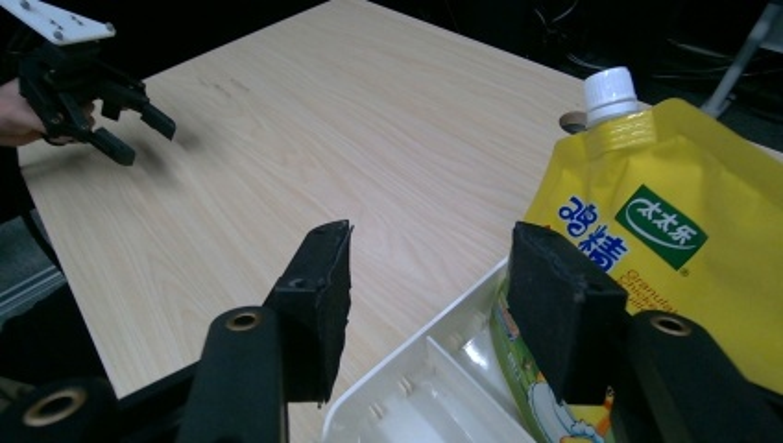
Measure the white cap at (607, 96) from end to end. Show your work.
Actual span ≈ 2.1 cm
Endpoints: (601, 72), (613, 117)
Span in the image = √((613 - 601)² + (117 - 72)²) = 47 px
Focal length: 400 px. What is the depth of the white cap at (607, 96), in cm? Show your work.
Depth = focal length · actual span / span in the image = 400 · 2.1 / 47 = 17.9 cm
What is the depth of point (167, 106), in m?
0.574
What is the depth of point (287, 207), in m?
0.418
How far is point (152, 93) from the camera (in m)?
0.602
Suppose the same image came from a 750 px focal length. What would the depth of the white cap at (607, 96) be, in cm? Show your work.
Depth = focal length · actual span / span in the image = 750 · 2.1 / 47 = 33.5 cm
